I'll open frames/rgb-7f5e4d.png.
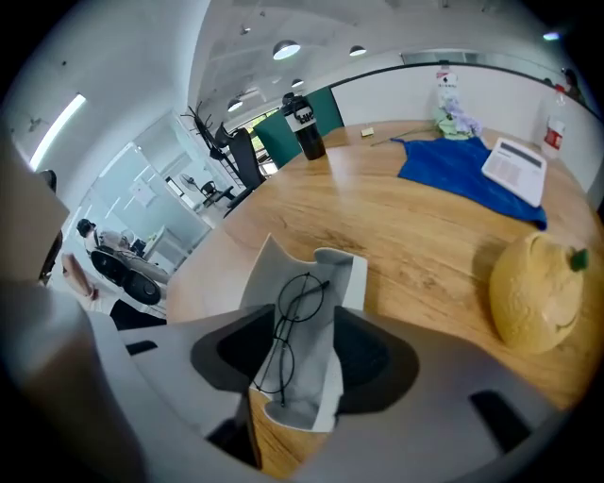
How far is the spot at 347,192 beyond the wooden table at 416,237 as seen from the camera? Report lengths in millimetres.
About 104 millimetres
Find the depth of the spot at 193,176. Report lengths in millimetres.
About 3289 millimetres
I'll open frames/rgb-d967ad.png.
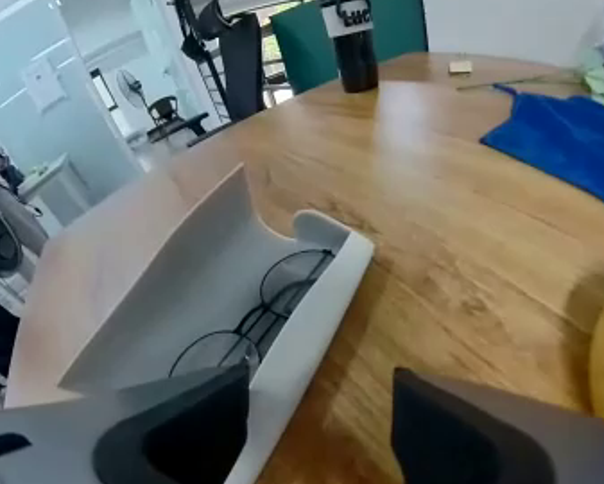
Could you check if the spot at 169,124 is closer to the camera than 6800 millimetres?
Yes
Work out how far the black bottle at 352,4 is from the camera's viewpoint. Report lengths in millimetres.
About 323 millimetres
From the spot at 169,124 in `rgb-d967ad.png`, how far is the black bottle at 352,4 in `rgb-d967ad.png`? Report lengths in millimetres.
About 4095 millimetres
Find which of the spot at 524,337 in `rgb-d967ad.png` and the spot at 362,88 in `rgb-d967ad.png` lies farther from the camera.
The spot at 362,88 in `rgb-d967ad.png`
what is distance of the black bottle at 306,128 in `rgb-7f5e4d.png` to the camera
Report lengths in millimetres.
About 336 millimetres
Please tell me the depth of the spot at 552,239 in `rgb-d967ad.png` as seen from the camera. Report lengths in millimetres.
About 130 millimetres
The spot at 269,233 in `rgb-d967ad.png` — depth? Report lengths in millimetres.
About 197 millimetres
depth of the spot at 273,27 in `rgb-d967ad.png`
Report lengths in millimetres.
About 957 millimetres
